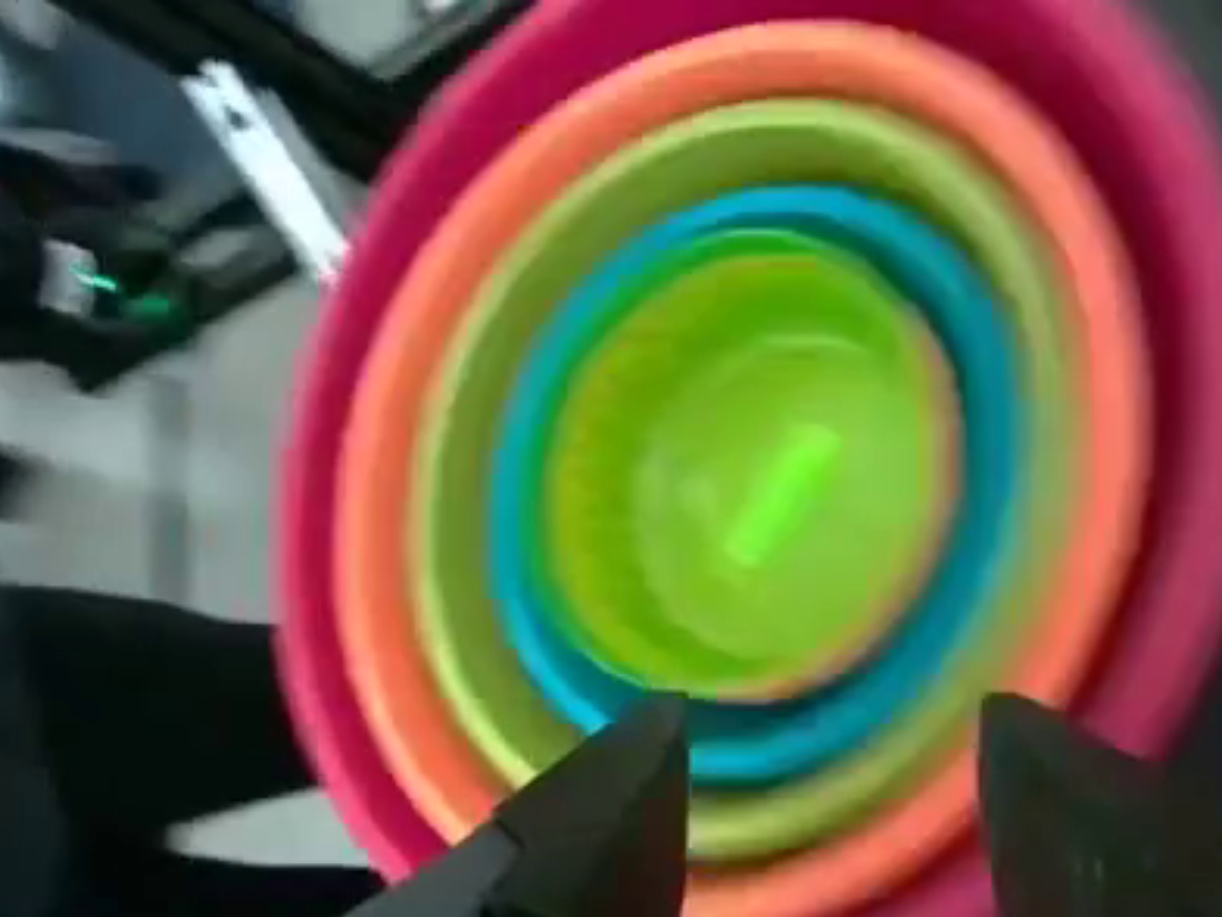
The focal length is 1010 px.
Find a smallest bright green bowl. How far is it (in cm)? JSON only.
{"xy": [755, 431], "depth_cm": 27.2}
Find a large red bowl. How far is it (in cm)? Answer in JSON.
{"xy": [1073, 51], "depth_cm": 21.1}
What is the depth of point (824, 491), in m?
0.26
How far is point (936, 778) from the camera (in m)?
0.21
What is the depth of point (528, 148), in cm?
28.2
